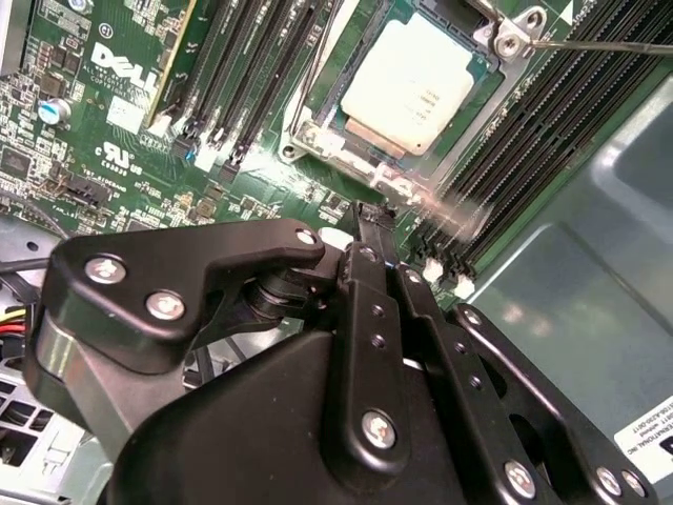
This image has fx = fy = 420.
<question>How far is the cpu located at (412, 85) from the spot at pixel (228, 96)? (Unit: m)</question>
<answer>0.074 m</answer>
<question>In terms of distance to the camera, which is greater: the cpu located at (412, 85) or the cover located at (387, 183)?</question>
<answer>The cover</answer>
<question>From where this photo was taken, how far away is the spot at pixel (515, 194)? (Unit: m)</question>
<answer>0.195 m</answer>
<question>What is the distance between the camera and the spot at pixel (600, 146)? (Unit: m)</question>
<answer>0.186 m</answer>
